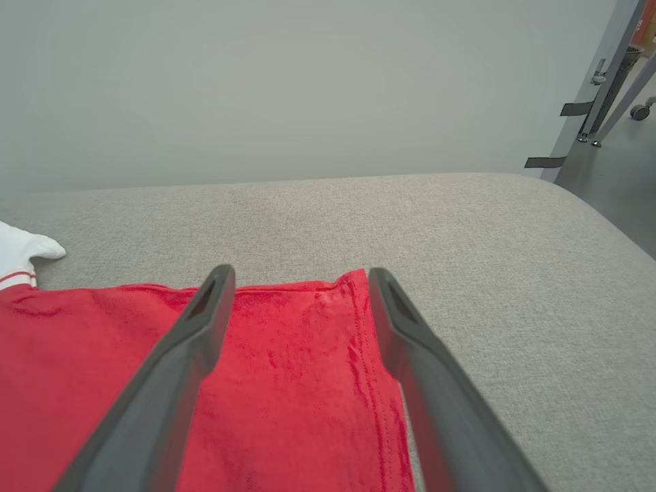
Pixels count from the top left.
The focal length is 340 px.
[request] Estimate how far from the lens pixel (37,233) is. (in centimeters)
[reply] 29.2 centimeters
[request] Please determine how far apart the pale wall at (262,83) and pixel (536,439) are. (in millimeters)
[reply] 483 millimeters
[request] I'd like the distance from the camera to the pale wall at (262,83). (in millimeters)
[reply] 469 millimeters
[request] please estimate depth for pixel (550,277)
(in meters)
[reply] 0.283 meters
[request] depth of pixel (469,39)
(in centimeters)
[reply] 44.9 centimeters
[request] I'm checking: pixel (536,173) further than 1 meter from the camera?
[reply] nope
